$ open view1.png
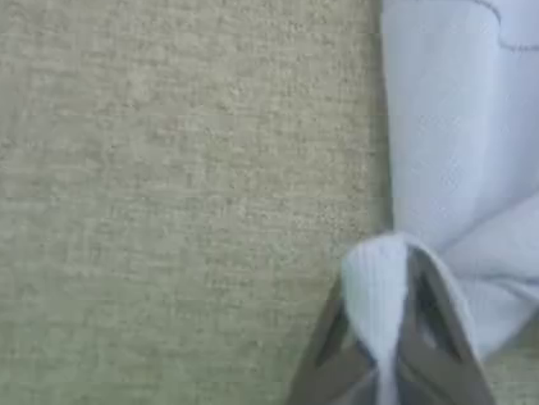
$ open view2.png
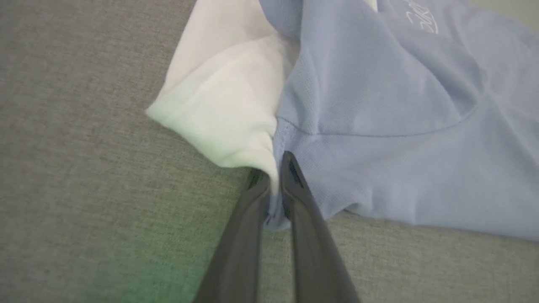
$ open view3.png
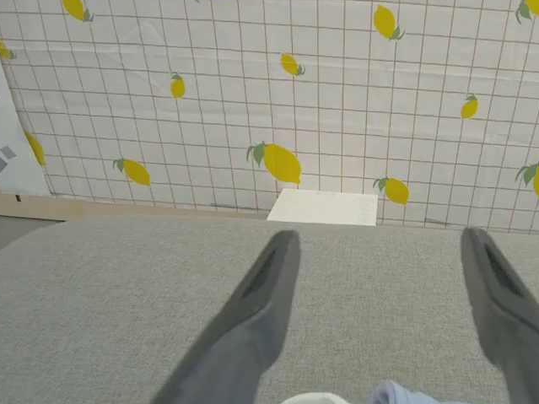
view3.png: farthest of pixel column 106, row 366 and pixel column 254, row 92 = Pixel column 254, row 92.
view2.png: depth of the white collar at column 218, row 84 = 10.3 cm.
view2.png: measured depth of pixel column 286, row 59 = 11.9 cm.
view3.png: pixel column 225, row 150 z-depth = 96.1 cm.
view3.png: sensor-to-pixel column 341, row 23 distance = 76.5 cm.
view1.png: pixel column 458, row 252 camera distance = 11.9 cm.
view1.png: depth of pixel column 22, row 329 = 11.3 cm.
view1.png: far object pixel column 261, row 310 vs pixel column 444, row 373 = Pixel column 261, row 310.
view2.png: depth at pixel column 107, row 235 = 8.6 cm.
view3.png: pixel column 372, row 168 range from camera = 88.6 cm.
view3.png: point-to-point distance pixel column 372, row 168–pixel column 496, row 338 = 83.4 cm.
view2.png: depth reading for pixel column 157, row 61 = 11.5 cm.
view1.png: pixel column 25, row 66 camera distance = 12.9 cm.
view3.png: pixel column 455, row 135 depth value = 80.1 cm.
